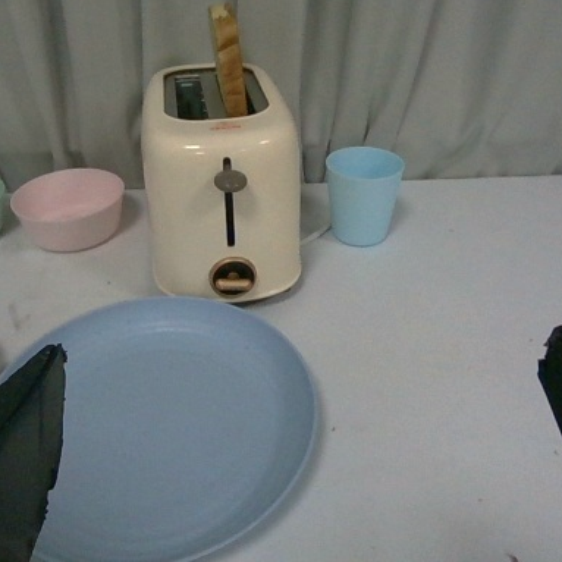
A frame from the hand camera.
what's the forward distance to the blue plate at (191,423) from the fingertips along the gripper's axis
201mm
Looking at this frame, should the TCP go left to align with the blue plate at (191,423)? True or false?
true
